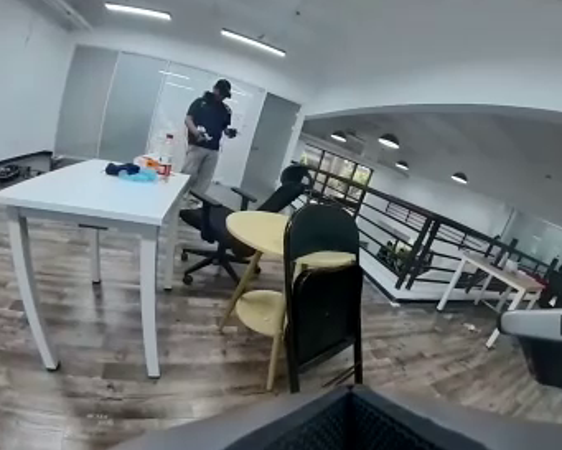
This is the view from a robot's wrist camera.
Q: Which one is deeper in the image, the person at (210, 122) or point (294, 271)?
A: The person at (210, 122) is the farther one.
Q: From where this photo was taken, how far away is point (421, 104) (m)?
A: 2.51 m from the camera.
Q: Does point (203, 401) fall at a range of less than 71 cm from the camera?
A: No
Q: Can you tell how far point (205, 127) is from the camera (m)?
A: Approximately 3.08 m.
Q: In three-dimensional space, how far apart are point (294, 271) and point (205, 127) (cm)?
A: Just about 276 cm.
